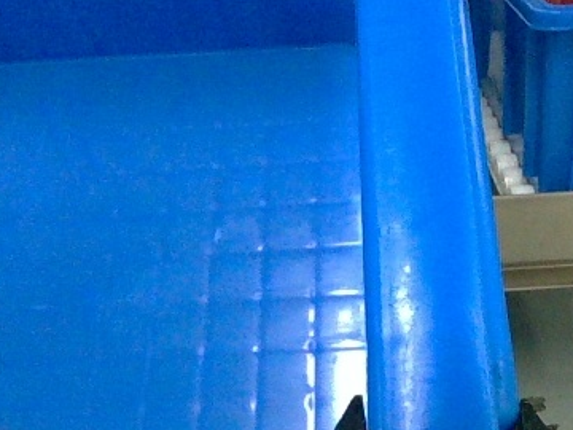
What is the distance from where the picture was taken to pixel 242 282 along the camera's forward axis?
265 mm

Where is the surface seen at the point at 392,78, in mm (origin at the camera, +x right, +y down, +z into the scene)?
(16, -21, 99)

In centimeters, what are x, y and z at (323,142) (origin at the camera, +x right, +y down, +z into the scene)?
(1.7, -3.2, 29.1)

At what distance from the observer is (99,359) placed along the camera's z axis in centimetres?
25.8

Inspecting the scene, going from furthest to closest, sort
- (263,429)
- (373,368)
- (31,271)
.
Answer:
(31,271) > (263,429) > (373,368)

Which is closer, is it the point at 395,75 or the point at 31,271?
the point at 395,75

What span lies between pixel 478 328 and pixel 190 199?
219mm

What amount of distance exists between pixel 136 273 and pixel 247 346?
0.06 metres

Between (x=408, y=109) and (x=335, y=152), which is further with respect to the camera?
(x=335, y=152)

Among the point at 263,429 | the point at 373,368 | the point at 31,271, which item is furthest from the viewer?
the point at 31,271

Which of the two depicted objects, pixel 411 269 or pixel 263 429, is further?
pixel 263 429

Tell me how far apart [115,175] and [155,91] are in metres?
0.05

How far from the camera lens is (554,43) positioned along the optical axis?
0.49 m

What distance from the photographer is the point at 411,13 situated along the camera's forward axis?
0.10 m

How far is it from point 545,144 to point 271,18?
34.0 centimetres

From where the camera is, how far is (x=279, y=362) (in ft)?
0.80

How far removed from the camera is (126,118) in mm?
312

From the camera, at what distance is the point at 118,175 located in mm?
299

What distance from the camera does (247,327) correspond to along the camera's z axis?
25.4 cm

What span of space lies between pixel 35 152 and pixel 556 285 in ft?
1.54

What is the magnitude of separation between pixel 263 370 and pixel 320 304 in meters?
0.03

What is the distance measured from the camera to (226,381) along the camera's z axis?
0.801ft

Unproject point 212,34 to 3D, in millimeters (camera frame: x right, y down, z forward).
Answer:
(-34, -84, 313)
